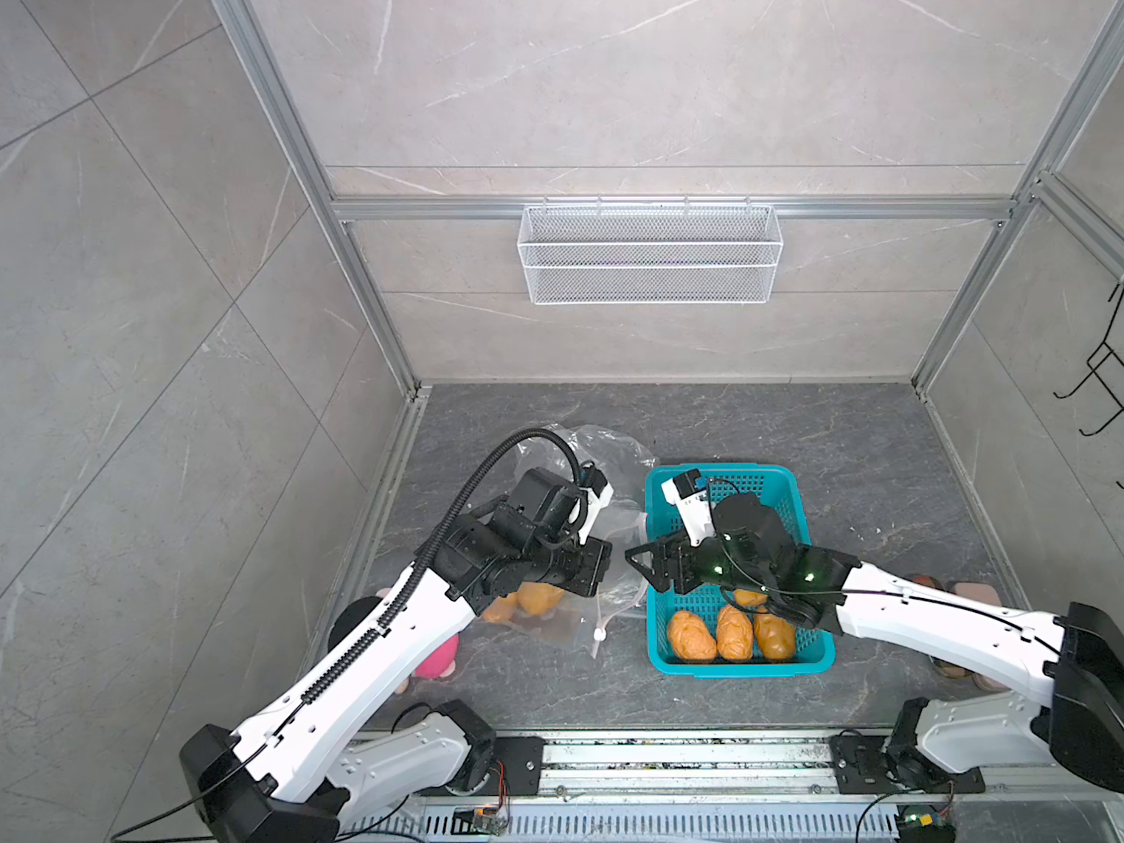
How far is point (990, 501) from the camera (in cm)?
108.3
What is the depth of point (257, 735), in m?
0.40
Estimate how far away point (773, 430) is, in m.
1.15
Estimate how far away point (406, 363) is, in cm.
120.9
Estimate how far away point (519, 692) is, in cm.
81.6
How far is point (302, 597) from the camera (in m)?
0.89
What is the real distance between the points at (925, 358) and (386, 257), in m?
1.16
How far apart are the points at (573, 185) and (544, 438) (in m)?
0.54
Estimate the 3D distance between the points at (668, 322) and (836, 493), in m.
0.49
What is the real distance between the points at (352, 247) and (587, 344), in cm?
47.9
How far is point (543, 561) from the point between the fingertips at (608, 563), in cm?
17.1
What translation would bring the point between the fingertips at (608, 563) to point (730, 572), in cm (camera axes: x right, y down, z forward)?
15.0, -1.2, -9.1
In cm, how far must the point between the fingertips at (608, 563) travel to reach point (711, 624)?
21.5
